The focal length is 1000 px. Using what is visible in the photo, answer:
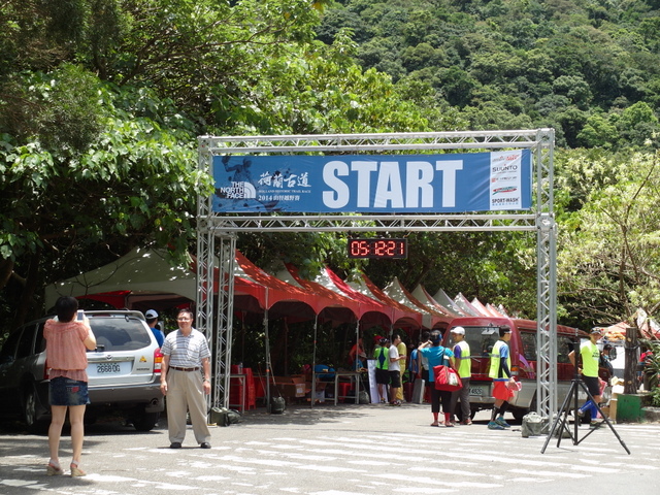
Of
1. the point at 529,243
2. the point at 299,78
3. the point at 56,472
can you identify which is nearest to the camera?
the point at 56,472

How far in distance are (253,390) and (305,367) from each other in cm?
480

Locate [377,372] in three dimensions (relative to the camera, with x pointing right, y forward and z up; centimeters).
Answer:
(125, 2588, -326)

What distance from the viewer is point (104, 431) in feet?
49.6

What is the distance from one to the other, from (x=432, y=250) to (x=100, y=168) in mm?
20543

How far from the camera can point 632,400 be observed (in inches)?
761

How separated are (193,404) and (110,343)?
2.38 m

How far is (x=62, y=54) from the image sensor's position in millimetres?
15141

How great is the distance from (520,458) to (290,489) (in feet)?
12.9

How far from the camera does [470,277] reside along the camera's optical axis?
4097 cm

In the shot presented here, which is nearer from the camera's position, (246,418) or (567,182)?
(246,418)

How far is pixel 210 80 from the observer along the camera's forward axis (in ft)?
65.0

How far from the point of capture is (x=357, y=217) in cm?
1625

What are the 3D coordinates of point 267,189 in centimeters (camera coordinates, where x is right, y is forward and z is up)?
(-110, 1759, 103)

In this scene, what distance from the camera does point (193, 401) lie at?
1247 cm

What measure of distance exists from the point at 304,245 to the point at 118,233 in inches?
178

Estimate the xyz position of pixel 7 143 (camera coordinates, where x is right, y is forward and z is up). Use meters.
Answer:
(-4.45, 13.73, 1.43)

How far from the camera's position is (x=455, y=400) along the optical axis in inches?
679

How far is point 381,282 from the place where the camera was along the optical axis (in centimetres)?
3831

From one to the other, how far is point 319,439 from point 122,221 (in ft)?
16.0

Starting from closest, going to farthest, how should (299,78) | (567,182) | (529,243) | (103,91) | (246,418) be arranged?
(103,91) → (246,418) → (299,78) → (529,243) → (567,182)

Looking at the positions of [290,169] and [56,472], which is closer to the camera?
[56,472]
